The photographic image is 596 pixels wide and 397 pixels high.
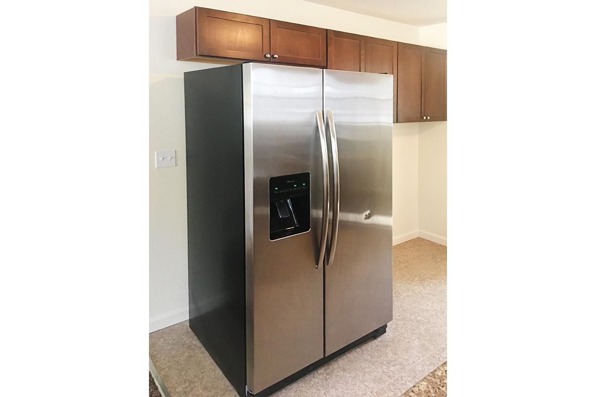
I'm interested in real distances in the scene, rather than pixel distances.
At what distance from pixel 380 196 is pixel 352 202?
24 centimetres

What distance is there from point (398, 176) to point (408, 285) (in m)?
1.30

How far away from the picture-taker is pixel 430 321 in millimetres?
2609

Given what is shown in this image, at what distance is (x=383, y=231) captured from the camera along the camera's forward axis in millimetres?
2361

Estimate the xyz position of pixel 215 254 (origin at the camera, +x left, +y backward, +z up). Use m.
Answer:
(0.43, -2.15, -0.30)

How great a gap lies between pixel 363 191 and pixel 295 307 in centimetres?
71

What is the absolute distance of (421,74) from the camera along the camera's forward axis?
353 cm

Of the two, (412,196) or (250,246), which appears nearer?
(250,246)

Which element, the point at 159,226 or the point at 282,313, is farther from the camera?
the point at 159,226

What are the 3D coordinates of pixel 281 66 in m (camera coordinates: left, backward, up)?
(0.07, -1.81, 0.59)

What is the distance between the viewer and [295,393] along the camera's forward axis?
1.96 meters

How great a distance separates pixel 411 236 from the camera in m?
4.29

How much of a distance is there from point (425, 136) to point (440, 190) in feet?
1.87

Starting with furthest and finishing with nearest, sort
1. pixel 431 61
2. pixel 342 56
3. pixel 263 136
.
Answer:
pixel 431 61
pixel 342 56
pixel 263 136

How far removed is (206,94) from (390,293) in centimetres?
156

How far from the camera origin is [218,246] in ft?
6.91

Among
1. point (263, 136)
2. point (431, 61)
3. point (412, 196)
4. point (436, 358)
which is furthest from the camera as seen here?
point (412, 196)

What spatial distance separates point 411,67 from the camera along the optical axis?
3441 millimetres

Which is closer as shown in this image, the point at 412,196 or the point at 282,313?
the point at 282,313

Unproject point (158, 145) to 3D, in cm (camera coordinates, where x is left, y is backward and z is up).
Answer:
(82, -238, 31)

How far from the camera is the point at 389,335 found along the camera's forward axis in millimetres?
2475

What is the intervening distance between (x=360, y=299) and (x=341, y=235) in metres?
0.42

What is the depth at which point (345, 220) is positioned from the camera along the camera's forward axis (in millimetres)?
2129
